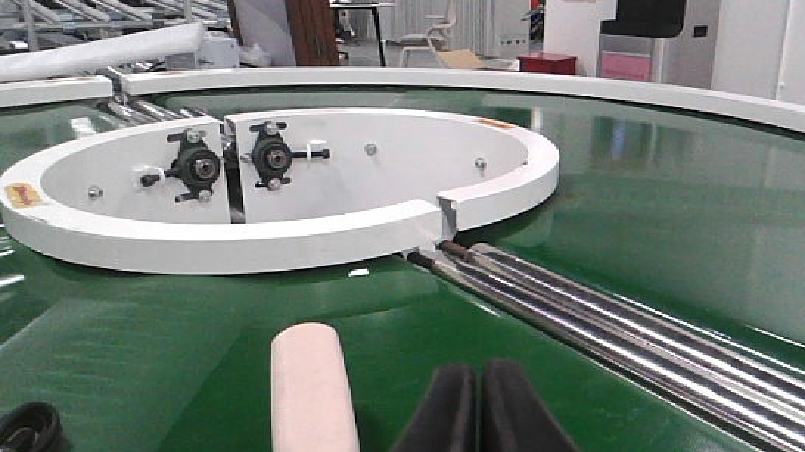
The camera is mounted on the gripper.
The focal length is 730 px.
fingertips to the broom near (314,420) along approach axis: 179 mm
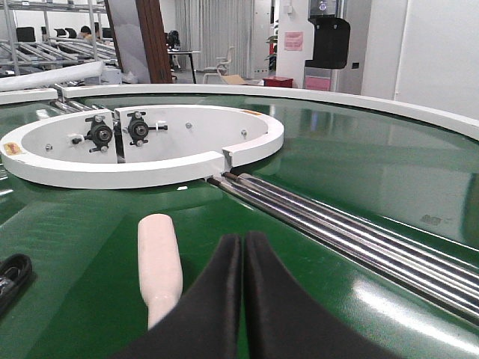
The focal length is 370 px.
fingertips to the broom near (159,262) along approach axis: 181 mm
